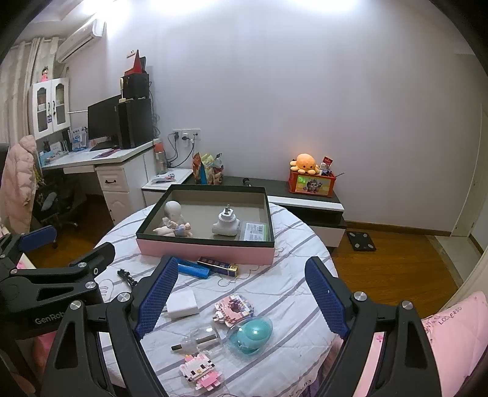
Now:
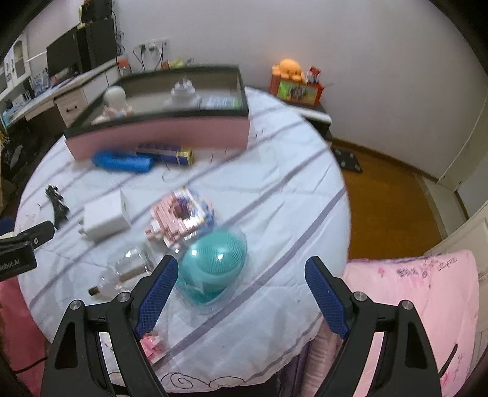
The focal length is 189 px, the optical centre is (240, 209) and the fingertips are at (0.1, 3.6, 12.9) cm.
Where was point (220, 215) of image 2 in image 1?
[256, 310]
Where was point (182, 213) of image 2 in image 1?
[235, 308]
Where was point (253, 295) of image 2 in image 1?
[274, 351]
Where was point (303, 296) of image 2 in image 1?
[303, 353]
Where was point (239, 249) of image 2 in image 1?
[268, 328]
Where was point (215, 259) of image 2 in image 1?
[254, 332]
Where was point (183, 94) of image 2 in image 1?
[228, 219]
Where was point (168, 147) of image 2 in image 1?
[221, 263]
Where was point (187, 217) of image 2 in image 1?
[239, 311]
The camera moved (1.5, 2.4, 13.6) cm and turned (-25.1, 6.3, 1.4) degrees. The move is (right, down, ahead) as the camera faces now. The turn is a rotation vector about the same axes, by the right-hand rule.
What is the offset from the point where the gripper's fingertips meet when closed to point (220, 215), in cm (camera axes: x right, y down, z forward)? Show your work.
Match in image 1: (256, 310)
Lens distortion: too large to triangulate
Depth ≈ 17.7 cm
Right of the camera = (x - centre x) × depth / focal length = (220 - 240) × 17.7 / 189 = -1.9 cm
Down from the camera = (y - centre y) × depth / focal length = (215 - 209) × 17.7 / 189 = 0.6 cm
From the fingertips = (right, down, depth) - fingertips = (-1.9, 0.6, 17.7) - (0.1, 3.6, 12.9) = (-2.0, -3.0, 4.8) cm
Between the fingers? no
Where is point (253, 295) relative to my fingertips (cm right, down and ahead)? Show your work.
Match in image 1: (274, 351)
Lens distortion: too large to triangulate
Depth ≈ 13.7 cm
Right of the camera ≈ 1.0 cm
Down from the camera ≈ 6.7 cm
From the fingertips = (right, down, depth) - fingertips = (1.0, 6.7, 13.7) - (0.1, 3.6, 12.9) = (0.9, 3.1, 0.8) cm
Between the fingers? no
